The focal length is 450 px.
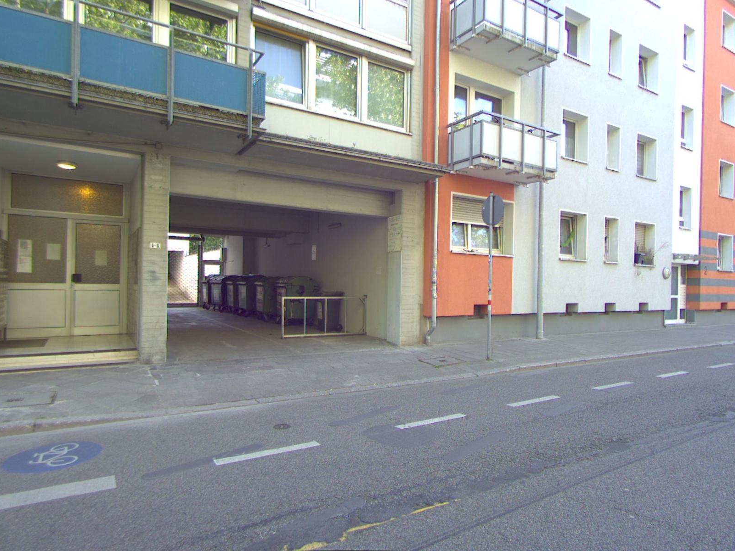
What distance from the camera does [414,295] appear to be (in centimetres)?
1033

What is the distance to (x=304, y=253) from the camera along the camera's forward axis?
14738 millimetres

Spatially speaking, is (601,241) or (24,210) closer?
(24,210)

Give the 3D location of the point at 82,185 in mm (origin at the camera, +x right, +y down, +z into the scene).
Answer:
(-5753, -1744, 8937)

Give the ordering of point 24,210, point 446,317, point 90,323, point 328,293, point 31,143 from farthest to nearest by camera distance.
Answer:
point 328,293 → point 446,317 → point 90,323 → point 24,210 → point 31,143

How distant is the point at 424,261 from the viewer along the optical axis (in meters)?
10.3

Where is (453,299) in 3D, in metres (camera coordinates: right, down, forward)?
(2.02, 0.54, 10.73)

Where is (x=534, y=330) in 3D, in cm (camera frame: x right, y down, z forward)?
(438, 140, 1205)

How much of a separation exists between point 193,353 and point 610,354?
28.6 ft

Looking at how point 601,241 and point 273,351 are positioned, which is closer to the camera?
point 273,351

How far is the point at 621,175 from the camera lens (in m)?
14.5

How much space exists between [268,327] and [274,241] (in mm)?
5719

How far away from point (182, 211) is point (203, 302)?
26.4 ft

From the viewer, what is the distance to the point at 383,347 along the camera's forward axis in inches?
374

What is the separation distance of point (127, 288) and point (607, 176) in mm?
13668

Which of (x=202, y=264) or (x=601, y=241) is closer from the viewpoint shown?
(x=601, y=241)

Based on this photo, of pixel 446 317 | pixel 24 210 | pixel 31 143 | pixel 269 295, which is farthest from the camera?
pixel 269 295

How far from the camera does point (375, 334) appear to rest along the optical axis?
35.8ft

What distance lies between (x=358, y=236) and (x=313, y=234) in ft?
8.60

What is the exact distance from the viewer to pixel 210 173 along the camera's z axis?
837cm

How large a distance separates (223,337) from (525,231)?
8.04 meters

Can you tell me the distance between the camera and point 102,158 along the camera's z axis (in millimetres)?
7689

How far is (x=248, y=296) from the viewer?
15898mm
